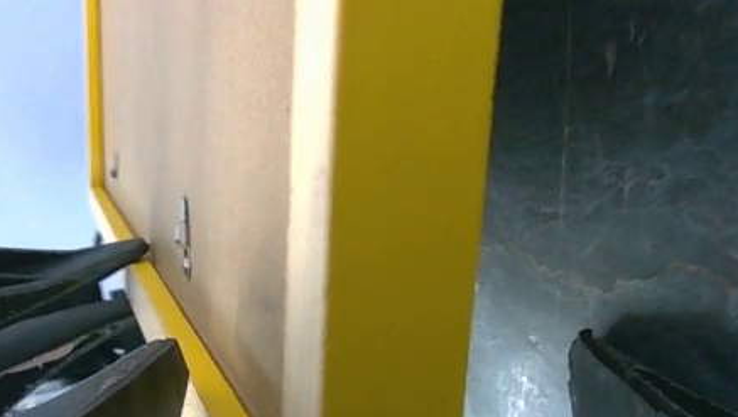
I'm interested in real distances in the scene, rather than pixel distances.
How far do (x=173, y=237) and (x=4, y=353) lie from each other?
70 mm

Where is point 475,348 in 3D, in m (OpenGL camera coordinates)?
(0.029, -0.038, -0.194)

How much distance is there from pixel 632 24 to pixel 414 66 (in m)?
0.062

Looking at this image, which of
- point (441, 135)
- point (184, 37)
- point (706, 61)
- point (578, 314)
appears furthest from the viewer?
point (184, 37)

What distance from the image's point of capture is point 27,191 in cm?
87.4

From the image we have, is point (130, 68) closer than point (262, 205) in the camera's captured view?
No

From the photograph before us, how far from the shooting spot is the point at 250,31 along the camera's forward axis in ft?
0.527

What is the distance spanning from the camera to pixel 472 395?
200 mm

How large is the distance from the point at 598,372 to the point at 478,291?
6.2 centimetres

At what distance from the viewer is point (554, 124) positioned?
0.486 feet

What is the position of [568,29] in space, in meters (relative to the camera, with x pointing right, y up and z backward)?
(0.038, 0.034, -0.140)

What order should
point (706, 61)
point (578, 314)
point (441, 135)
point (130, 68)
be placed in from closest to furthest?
1. point (441, 135)
2. point (706, 61)
3. point (578, 314)
4. point (130, 68)

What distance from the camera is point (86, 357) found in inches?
10.53

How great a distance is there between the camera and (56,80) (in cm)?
84.9

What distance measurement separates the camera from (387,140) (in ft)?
0.267

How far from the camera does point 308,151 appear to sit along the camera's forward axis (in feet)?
0.280

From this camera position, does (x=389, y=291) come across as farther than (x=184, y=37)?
No

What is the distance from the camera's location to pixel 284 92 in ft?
0.459

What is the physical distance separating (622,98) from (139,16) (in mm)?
218

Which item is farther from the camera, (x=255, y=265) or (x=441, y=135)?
(x=255, y=265)

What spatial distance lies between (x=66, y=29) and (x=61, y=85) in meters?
0.062

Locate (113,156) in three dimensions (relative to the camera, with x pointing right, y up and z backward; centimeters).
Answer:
(-13.2, 2.6, -38.3)

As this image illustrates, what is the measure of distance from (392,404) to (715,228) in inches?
2.49
